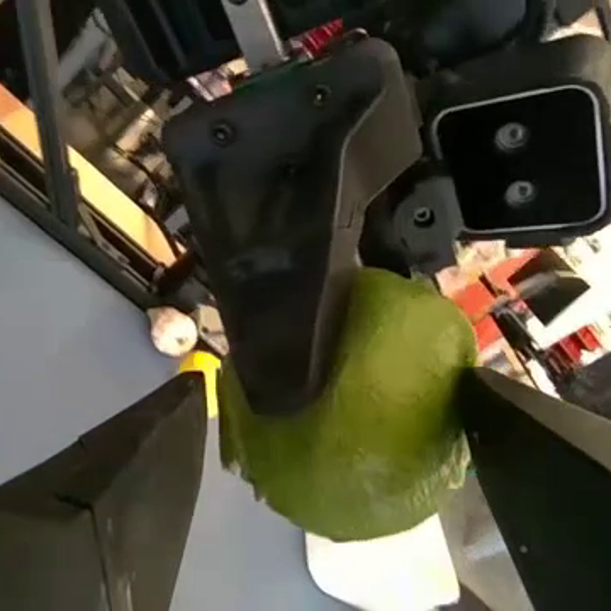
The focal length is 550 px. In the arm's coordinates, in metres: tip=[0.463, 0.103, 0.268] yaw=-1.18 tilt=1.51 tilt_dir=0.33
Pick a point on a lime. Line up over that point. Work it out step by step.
Lime: at (364, 408)
Going straight down, the gripper lands at: (327, 401)
Offset right in the picture ≈ -0.004 m
Offset up in the picture ≈ -0.017 m
Picture right, in the arm's axes = (cos(yaw), sin(yaw)) = (cos(-1.18), sin(-1.18)) = (0.381, -0.925)
Picture up, in the arm's axes = (-sin(yaw), cos(yaw)) = (0.925, 0.381)
Move = offset right × picture right + offset up × picture up = -0.004 × (0.381, -0.925) + (-0.017) × (0.925, 0.381) = (-0.017, -0.003) m
Target = tip + move = (0.463, 0.103) + (-0.017, -0.003) = (0.446, 0.100) m
Distance to move = √((-0.017)² + (-0.003)²) = 0.017 m
Lined up before the move (within 0.02 m)? 0.017 < 0.02, so yes
